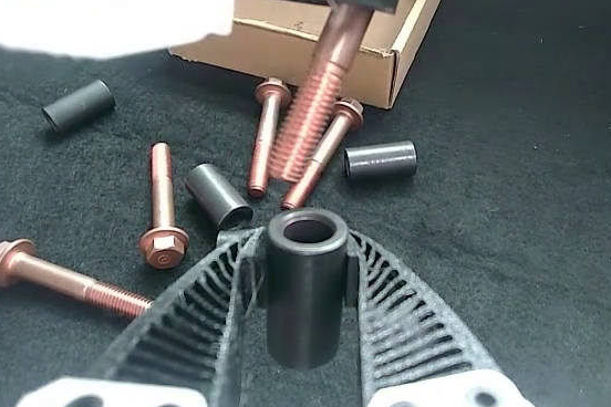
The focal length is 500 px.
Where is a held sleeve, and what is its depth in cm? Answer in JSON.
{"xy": [306, 289], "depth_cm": 11.5}
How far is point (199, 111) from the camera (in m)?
0.307
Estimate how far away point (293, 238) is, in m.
0.125
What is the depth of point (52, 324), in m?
0.222
